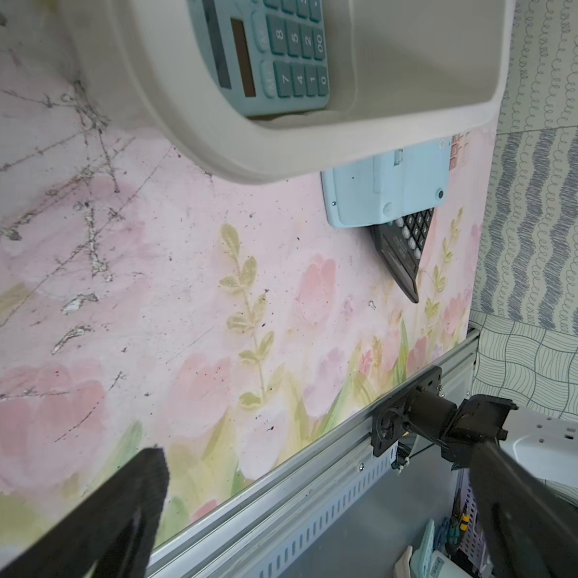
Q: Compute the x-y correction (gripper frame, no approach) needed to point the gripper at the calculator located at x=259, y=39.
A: 3.4 centimetres left, 12.0 centimetres up
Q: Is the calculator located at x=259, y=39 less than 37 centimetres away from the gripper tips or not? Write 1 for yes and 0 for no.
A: 1
